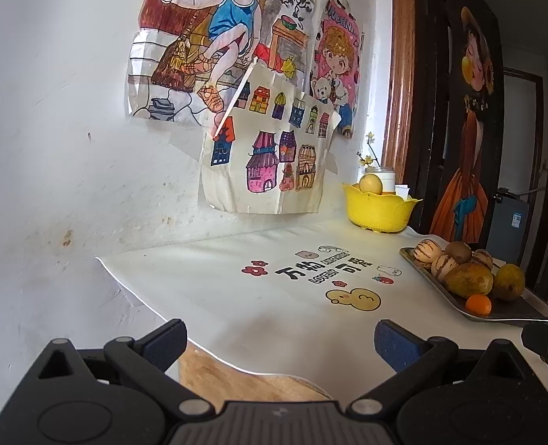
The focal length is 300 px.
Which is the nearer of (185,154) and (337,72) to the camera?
(185,154)

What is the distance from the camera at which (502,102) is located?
122.2cm

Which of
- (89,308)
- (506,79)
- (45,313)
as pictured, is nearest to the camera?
(45,313)

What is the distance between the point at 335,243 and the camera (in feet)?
1.806

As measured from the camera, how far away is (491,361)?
0.066 metres

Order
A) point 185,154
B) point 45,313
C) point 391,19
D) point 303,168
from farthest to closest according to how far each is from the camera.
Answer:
point 391,19, point 303,168, point 185,154, point 45,313

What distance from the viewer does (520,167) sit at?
1.819m

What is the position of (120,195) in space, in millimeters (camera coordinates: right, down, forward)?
(-192, -37, 333)

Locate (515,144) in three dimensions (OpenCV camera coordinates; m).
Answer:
(2.048, -0.737, 1.823)

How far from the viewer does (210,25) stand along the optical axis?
14.17 inches

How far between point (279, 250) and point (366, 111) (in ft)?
1.988

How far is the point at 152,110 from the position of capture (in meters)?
0.338

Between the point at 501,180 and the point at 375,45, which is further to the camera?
the point at 501,180

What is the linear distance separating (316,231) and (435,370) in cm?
55.2

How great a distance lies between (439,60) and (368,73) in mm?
404

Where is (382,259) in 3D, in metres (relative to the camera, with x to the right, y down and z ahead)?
(0.186, 0.062, 0.479)

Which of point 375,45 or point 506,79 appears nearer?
point 375,45

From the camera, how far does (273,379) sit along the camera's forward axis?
0.559 ft

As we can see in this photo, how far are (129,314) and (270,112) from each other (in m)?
0.402

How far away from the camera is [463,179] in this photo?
1.102 meters

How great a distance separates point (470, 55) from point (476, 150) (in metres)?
0.474

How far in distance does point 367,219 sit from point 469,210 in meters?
0.868
